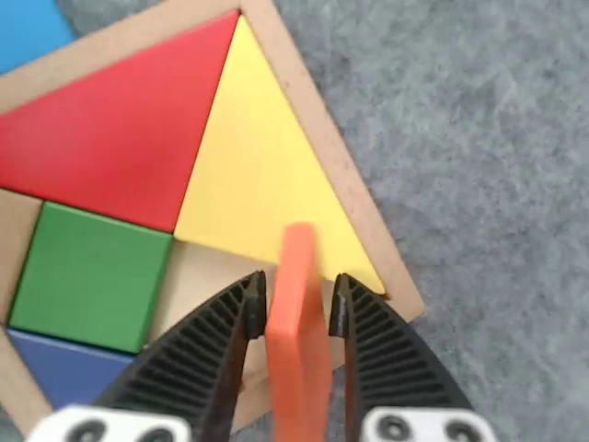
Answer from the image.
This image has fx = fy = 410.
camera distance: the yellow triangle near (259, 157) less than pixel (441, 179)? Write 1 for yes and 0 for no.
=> 1
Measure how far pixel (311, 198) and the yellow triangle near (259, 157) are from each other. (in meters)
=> 0.020
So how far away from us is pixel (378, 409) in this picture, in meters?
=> 0.078
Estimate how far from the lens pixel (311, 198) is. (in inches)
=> 5.0
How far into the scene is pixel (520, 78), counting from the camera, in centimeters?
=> 15.1
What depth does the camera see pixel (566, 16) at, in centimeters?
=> 15.5
